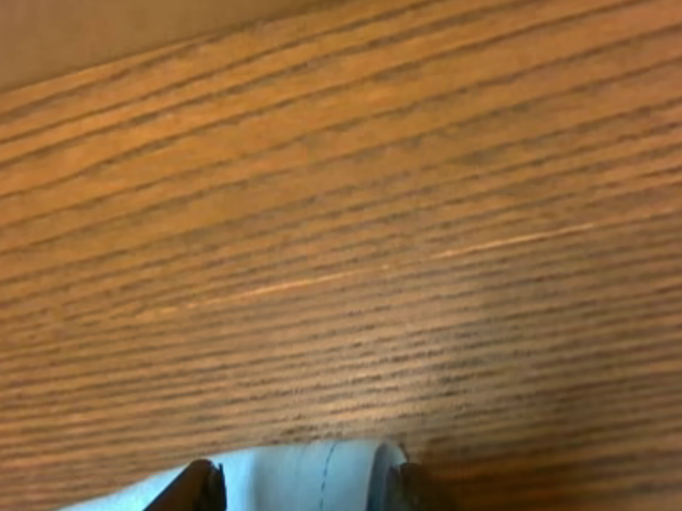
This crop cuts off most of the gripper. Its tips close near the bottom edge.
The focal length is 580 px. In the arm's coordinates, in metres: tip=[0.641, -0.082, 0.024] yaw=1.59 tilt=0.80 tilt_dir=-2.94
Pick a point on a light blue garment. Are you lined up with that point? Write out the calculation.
Light blue garment: pixel (304, 488)
Where the gripper would land, going straight down: (323, 492)
Error right in the image ≈ -0.004 m
Error up in the image ≈ 0.001 m
Image right, in the arm's axes = (cos(yaw), sin(yaw)) = (cos(1.59), sin(1.59)) = (-0.019, 1.000)
Image up, in the arm's axes = (-sin(yaw), cos(yaw)) = (-1.000, -0.019)
Move = error right · image right + error up · image up = -0.004 · (-0.019, 1.000) + 0.001 · (-1.000, -0.019) = (-0.001, -0.004) m
Goal = tip + move = (0.641, -0.082) + (-0.001, -0.004) = (0.640, -0.086) m
Distance to move = √((-0.001)² + (-0.004)²) = 0.004 m
Lined up (within 0.02 m)? 0.004 < 0.02, so yes
